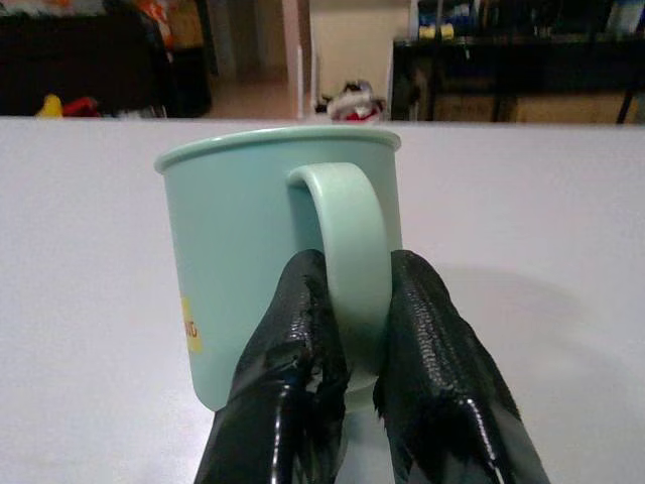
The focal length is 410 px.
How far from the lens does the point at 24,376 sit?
0.583ft

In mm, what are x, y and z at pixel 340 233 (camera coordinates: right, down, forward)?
(3, -1, 76)

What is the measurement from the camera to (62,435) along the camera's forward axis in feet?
0.50

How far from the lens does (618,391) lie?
0.16 metres

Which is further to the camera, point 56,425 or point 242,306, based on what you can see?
point 56,425

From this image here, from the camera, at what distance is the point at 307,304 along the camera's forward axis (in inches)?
2.69

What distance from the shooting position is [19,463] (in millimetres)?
145

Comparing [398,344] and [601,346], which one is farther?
[601,346]

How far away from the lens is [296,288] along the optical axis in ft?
0.24

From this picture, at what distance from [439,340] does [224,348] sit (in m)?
0.08

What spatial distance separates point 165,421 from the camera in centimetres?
15.7

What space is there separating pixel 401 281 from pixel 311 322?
0.02 metres

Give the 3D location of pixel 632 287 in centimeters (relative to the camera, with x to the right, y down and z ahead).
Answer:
(16.1, 2.4, 21.1)

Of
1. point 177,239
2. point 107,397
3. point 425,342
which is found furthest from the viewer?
point 107,397

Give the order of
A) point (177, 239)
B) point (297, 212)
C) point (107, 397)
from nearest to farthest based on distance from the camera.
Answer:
point (297, 212)
point (177, 239)
point (107, 397)

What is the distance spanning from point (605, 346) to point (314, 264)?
165 mm

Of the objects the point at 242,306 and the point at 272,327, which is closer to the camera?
the point at 272,327

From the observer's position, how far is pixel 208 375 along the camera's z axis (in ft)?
0.43

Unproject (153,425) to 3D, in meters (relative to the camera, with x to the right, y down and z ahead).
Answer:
(-0.065, 0.071, 0.157)

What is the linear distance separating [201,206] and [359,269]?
0.06 m

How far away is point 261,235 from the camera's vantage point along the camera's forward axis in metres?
0.11

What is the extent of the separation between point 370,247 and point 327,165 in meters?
0.02
